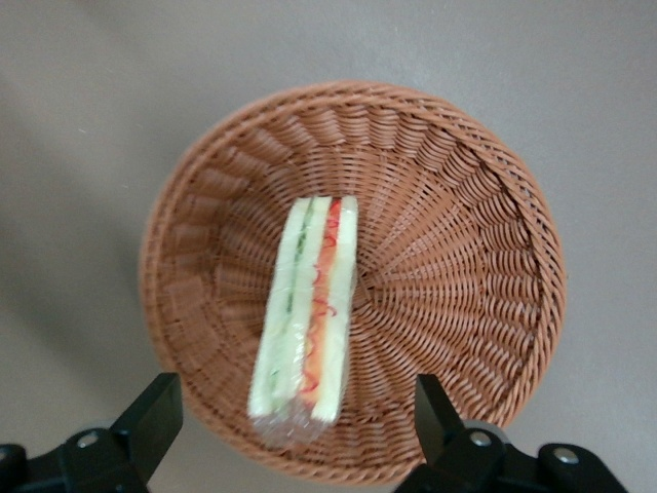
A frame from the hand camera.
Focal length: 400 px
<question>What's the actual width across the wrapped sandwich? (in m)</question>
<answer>0.050 metres</answer>
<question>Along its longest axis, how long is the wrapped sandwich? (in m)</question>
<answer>0.159 metres</answer>
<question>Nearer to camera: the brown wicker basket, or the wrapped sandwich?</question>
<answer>the wrapped sandwich</answer>
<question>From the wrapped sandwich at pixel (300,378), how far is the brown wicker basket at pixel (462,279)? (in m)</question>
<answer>0.153 metres</answer>
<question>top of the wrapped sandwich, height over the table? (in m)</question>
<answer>0.127 metres</answer>
